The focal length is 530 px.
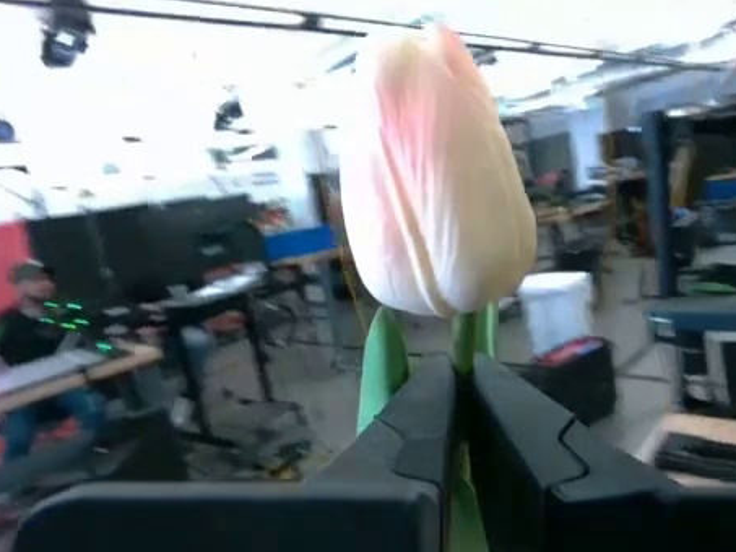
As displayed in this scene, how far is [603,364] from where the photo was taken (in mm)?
2505

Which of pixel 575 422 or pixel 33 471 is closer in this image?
pixel 575 422

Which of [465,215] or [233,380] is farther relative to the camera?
[233,380]

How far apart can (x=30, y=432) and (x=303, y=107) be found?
361.1 cm

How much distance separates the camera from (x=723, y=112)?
1.03 m

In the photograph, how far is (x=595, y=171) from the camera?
5143 millimetres

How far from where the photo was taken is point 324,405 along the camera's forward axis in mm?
3566

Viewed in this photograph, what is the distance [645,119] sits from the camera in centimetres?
104.3

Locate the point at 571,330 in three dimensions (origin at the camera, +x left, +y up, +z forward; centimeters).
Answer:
(-123.9, -33.1, 310.4)

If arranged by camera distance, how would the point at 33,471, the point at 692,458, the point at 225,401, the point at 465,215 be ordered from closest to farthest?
the point at 465,215, the point at 692,458, the point at 33,471, the point at 225,401

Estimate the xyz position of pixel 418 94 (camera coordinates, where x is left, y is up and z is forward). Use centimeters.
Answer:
(-0.9, 3.1, 8.9)

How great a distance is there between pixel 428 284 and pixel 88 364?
2682mm

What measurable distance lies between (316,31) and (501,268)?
335.0 cm

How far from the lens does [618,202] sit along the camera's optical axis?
4.98m

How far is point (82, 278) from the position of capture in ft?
9.58

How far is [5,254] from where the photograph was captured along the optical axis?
11.611 ft

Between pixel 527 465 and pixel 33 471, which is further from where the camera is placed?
pixel 33 471

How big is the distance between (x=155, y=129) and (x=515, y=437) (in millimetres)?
4737

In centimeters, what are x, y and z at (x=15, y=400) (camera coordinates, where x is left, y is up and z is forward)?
(139.8, -49.6, 219.8)

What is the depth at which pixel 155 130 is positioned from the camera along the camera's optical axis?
4328 millimetres

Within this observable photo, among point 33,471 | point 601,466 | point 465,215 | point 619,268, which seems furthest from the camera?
point 619,268

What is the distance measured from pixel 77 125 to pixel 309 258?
6.249 feet

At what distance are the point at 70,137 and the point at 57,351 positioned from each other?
1.84 meters
